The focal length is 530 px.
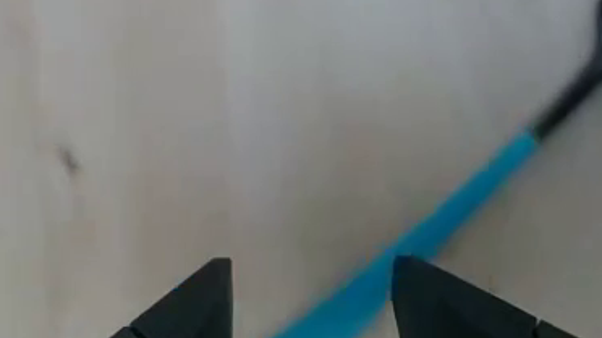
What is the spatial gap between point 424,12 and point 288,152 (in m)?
0.043

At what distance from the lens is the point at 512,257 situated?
115 mm

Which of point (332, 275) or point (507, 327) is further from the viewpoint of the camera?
point (332, 275)

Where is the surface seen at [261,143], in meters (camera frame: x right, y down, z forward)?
(-0.009, -0.006, 0.122)

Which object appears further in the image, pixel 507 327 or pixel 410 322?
pixel 410 322

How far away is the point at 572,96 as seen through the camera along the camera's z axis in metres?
0.114

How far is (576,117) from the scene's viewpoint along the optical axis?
11.4 cm

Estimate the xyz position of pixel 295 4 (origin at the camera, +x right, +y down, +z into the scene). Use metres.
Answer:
(-0.002, -0.038, 0.121)

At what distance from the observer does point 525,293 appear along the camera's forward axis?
0.377 feet

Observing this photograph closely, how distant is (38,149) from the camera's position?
12.8 centimetres

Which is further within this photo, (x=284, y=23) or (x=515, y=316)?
(x=284, y=23)

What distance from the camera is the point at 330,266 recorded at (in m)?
0.120

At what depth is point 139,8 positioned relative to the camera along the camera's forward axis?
0.125 meters

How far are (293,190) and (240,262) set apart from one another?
0.84 inches

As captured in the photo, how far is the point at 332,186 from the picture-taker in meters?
0.120

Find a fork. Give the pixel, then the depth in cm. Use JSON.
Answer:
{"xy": [499, 178], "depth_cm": 11.6}

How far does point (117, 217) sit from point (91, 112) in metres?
0.027

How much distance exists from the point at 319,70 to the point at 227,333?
2.42 inches
